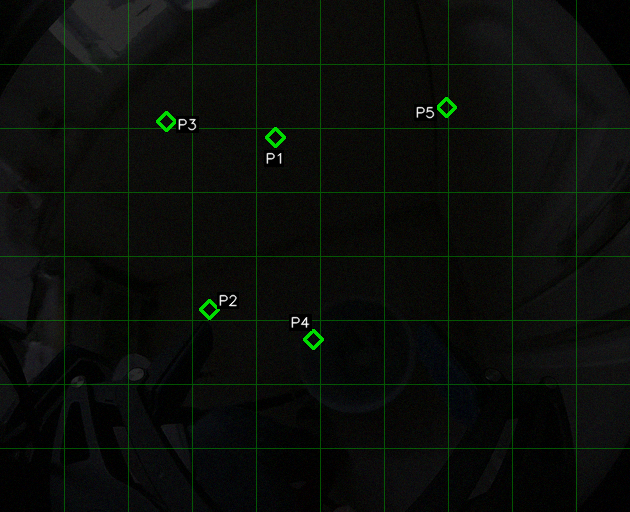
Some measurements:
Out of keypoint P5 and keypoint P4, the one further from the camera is keypoint P4.
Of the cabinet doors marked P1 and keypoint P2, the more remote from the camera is keypoint P2.
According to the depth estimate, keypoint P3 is 15 in from the camera.
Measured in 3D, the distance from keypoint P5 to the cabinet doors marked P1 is 14 in.
